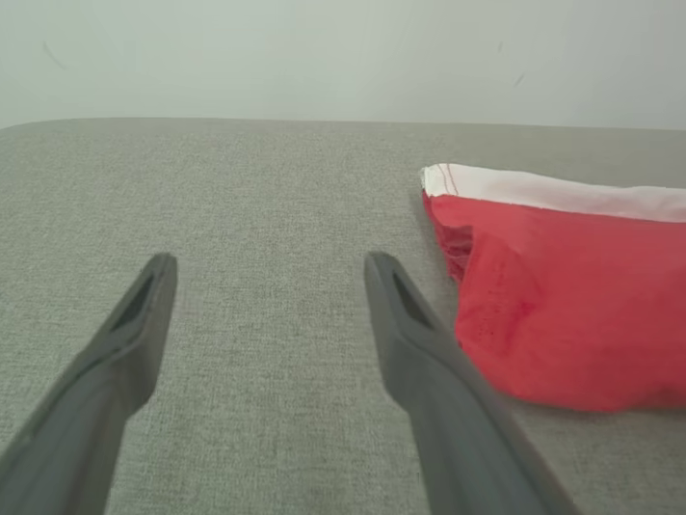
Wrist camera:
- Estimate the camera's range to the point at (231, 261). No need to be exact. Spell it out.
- Twenty-five centimetres
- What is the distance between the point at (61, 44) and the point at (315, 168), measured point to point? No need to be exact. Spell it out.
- Forty-five centimetres
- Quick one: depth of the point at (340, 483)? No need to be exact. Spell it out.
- Seventeen centimetres
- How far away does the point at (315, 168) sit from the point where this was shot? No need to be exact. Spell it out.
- Thirty-five centimetres
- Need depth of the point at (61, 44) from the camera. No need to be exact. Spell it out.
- Fifty-five centimetres
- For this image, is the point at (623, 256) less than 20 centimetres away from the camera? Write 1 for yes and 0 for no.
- 0
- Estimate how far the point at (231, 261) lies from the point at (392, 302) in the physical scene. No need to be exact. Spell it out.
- Seventeen centimetres
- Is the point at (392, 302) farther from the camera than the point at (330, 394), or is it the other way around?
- The point at (330, 394)
